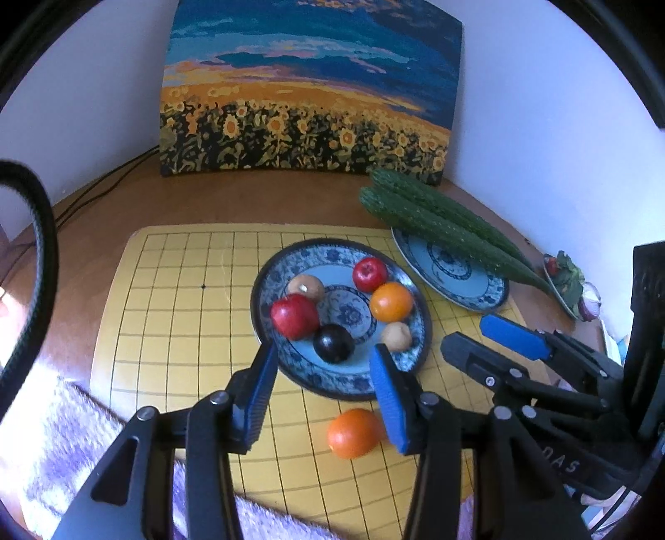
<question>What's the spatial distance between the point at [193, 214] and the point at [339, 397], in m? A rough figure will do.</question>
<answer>Best guess: 0.23 m.</answer>
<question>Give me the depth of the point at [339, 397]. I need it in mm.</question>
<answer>Close to 149 mm.</answer>
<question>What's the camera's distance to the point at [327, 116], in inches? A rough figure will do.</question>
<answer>About 12 in from the camera.</answer>
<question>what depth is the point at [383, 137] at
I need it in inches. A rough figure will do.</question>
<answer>Somewhere near 14 in.</answer>
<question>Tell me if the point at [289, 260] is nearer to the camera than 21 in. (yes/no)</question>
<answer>Yes</answer>
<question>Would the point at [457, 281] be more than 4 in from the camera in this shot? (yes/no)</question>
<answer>Yes</answer>
